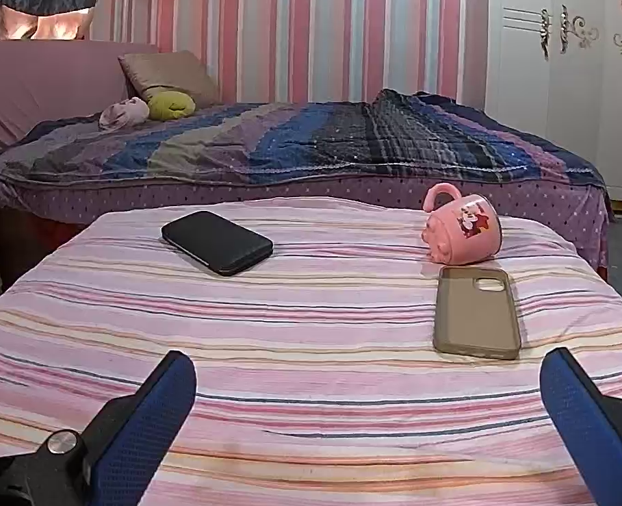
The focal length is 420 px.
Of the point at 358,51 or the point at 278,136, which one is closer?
the point at 278,136

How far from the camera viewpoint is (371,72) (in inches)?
108.30

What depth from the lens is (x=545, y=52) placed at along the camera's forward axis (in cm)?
197.2

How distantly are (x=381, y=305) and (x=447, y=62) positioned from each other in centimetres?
277.1

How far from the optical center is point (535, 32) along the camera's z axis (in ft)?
6.358

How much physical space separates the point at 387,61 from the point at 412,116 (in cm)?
121.5

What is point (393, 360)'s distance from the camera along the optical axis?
1.056 ft

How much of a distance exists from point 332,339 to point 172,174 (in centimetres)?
87.8

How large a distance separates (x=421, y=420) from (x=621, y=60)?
2758 mm

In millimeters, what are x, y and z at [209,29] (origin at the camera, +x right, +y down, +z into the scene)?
(-797, -1626, 2754)

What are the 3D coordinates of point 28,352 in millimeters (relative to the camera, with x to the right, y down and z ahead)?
(-263, 92, 318)

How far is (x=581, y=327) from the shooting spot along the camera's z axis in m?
0.328

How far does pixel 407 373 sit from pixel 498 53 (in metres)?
2.318

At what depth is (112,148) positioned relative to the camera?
1.252m

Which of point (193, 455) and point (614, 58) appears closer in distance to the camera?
point (193, 455)

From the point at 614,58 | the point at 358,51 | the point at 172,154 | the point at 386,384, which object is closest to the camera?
the point at 386,384

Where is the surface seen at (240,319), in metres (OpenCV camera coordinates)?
(-0.066, 0.061, 0.387)

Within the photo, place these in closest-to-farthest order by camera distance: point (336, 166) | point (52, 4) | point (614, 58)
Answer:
1. point (336, 166)
2. point (52, 4)
3. point (614, 58)

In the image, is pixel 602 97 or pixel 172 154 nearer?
pixel 172 154

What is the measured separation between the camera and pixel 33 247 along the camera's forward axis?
125.6cm

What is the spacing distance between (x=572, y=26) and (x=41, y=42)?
2.920 meters

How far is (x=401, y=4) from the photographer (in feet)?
8.284

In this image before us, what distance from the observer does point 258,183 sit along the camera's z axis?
105.7 centimetres
